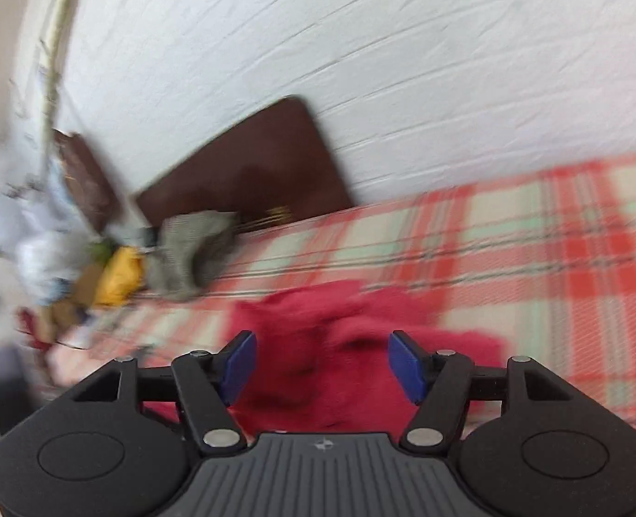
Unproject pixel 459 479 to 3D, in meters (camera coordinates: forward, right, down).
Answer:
(0.045, 0.023, 0.036)

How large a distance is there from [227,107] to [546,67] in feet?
2.080

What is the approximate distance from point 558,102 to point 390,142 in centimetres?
29.9

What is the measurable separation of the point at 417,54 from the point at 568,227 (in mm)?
340

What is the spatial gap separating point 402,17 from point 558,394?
20.66 inches

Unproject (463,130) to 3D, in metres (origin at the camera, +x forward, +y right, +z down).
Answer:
(0.487, 0.231, -0.204)

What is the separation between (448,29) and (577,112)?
22.3 centimetres

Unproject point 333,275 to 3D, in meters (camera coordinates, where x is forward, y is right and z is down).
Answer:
(0.468, 0.021, 0.022)

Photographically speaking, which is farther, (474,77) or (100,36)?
(100,36)

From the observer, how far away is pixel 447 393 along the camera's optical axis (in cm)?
7.3

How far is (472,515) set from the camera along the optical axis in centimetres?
3.6

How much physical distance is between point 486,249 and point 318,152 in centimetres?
41.2

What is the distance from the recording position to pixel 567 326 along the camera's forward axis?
0.685 feet

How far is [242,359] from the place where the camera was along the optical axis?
112mm

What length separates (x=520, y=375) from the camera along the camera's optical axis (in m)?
0.076

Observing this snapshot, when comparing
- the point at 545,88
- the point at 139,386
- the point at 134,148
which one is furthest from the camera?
the point at 134,148

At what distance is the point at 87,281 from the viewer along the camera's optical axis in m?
1.235

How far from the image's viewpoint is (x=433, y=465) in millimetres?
49

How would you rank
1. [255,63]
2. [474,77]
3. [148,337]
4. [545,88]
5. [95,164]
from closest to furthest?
[545,88], [474,77], [255,63], [148,337], [95,164]

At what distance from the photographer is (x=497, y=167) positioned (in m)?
0.421

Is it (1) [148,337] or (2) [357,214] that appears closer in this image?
(2) [357,214]

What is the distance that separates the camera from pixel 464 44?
1.290ft
